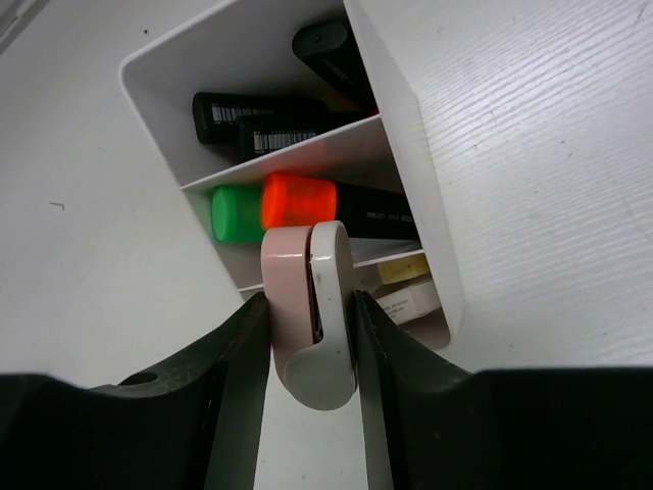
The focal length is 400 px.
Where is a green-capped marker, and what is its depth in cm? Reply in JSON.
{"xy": [235, 213], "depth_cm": 18.0}
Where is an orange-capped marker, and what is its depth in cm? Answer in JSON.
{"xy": [298, 199], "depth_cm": 18.3}
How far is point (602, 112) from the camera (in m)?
0.207
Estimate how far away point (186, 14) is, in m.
0.303
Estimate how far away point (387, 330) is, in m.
0.103
